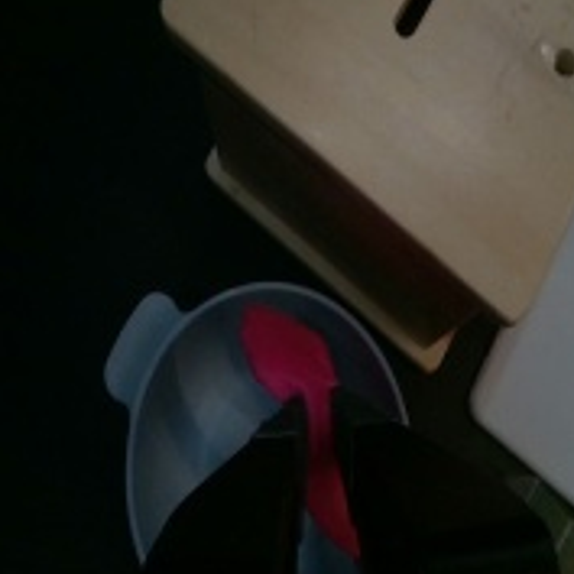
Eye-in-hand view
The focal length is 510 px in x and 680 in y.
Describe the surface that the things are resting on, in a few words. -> a dark, nearly black surface
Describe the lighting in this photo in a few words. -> very dim, with dark shadows
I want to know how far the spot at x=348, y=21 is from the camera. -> roughly 17.9 centimetres
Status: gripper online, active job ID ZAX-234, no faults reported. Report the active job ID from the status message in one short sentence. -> The active job ID is ZAX-234.
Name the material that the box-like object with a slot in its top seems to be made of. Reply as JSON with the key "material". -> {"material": "wood"}
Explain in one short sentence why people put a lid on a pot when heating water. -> A lid traps heat so the water boils sooner.
